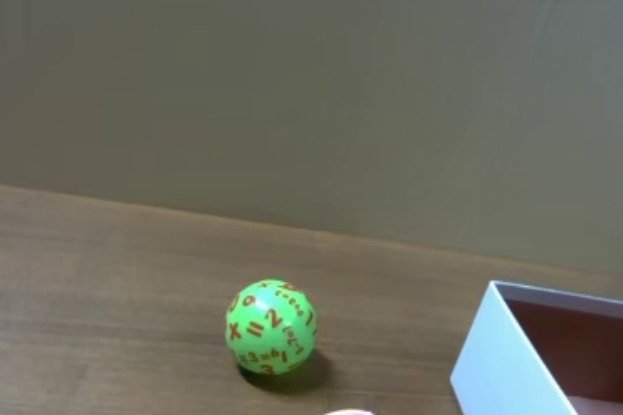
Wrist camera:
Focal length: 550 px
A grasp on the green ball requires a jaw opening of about 2 inches.
